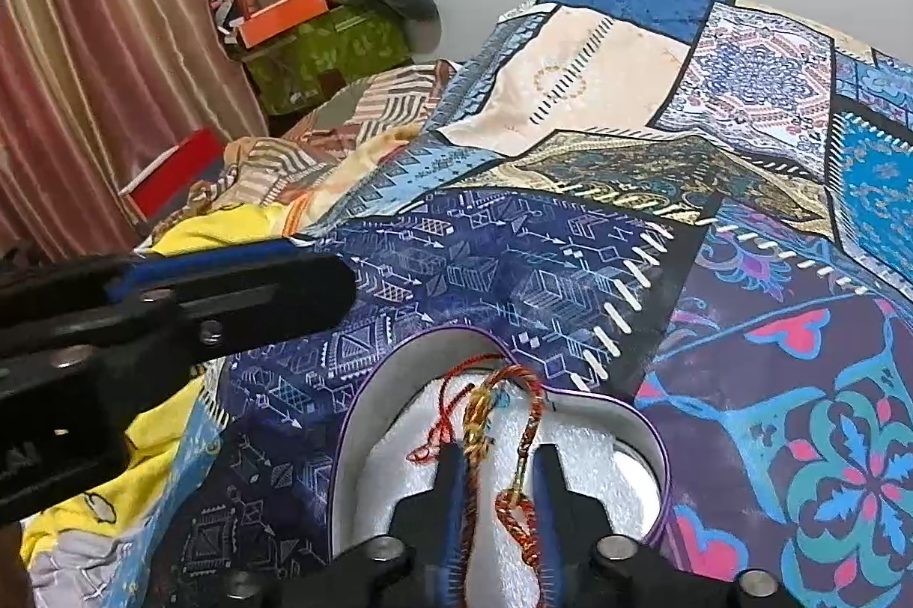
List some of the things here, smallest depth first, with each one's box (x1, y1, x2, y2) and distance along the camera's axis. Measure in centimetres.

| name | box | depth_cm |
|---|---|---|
| yellow cloth | [22, 204, 285, 565] | 30.3 |
| red box | [120, 129, 225, 219] | 88.1 |
| green storage trunk | [240, 6, 411, 115] | 120.2 |

